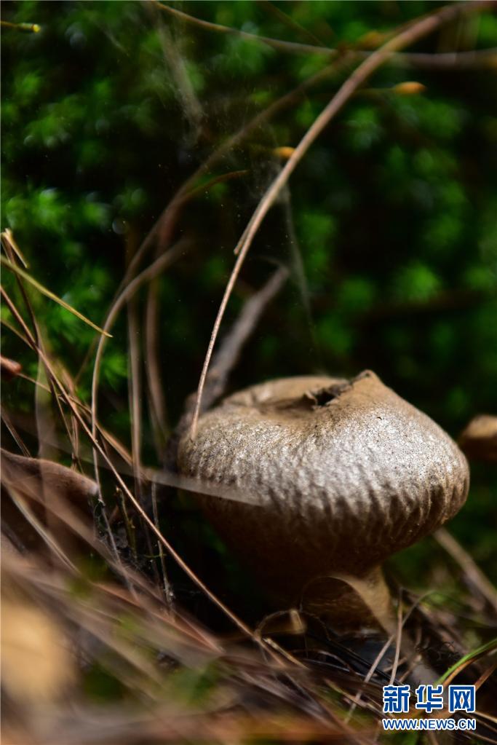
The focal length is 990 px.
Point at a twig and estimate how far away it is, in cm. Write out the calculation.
Pixel: (230, 352)
Edge pixels: (167, 459), (282, 266)
Span in the image = √((282 - 167)² + (459 - 266)²) = 225 px
Real span ≈ 3.7 cm
Depth = focal length × real span / span in the image = 990 × 3.7 / 225 = 16.3 cm
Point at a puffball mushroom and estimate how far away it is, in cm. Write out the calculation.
Pixel: (324, 485)
Edge pixels: (178, 464), (462, 503)
Span in the image = √((462 - 178)² + (503 - 464)²) = 287 px
Real span ≈ 3.7 cm
Depth = focal length × real span / span in the image = 990 × 3.7 / 287 = 12.8 cm
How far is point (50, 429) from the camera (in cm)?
13.3
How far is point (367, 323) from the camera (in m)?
0.201
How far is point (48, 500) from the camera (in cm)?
12.1
